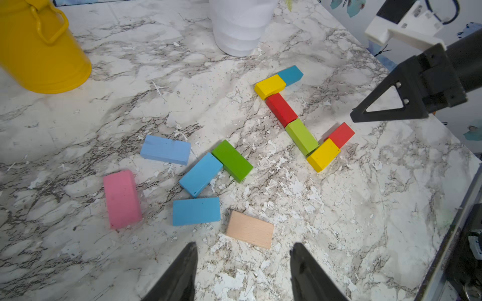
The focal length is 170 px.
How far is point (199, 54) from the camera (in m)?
0.34
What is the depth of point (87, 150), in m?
0.23
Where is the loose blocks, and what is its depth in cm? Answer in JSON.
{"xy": [201, 174], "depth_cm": 23.2}
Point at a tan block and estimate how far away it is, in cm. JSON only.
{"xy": [250, 229], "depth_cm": 21.8}
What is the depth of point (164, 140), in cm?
23.8
